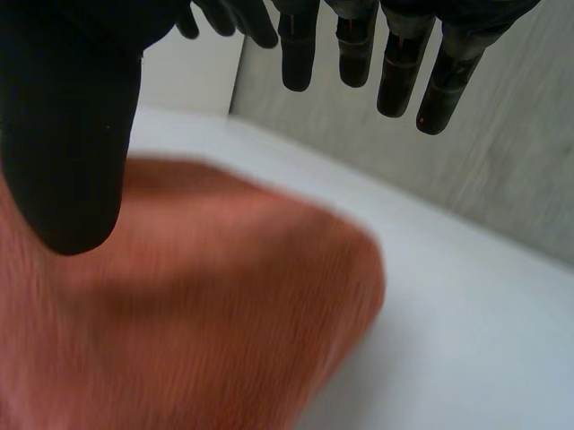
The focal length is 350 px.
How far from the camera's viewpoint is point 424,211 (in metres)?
0.557

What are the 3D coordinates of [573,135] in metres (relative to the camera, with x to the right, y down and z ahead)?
(0.389, -0.103, 0.470)

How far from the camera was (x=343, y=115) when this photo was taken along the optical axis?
0.689 meters

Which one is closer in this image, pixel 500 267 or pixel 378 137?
pixel 500 267

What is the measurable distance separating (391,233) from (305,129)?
383 millimetres

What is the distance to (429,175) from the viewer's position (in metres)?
0.598

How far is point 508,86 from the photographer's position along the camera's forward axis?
510mm

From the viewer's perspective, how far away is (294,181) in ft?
1.678

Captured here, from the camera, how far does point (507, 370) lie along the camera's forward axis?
0.272 m

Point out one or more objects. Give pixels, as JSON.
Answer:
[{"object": "towel", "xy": [198, 305]}]

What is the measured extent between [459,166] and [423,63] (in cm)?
18.1

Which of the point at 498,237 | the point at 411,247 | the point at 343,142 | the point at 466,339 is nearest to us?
the point at 466,339

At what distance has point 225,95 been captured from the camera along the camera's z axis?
33.37 inches

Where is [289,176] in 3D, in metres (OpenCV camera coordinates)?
(0.008, -0.054, 0.528)

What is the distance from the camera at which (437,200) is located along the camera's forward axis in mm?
593

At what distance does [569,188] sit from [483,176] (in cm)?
10.7

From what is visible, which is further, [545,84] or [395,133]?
[395,133]

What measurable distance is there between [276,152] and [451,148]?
0.292 meters
